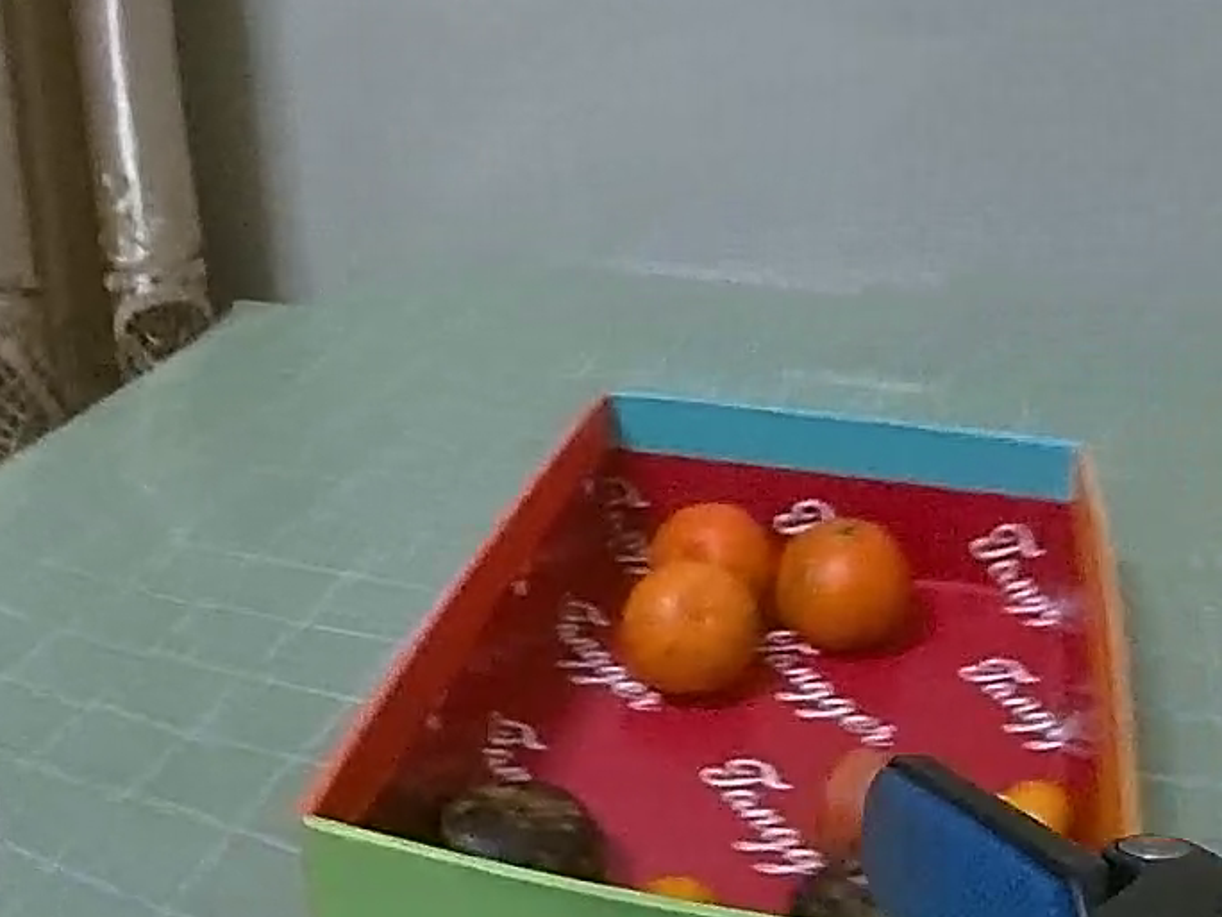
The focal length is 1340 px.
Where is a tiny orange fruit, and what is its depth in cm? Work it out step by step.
Pixel: (685, 624)
Edges: (619, 628), (760, 628)
Apparent size = 760 - 619 = 141 px
Physical size: about 4.0 cm
Distance = focal length * physical size / apparent size = 1340 * 4.0 / 141 = 38.0 cm
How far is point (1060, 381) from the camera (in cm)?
59.1
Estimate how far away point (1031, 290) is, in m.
0.62
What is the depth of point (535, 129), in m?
0.71
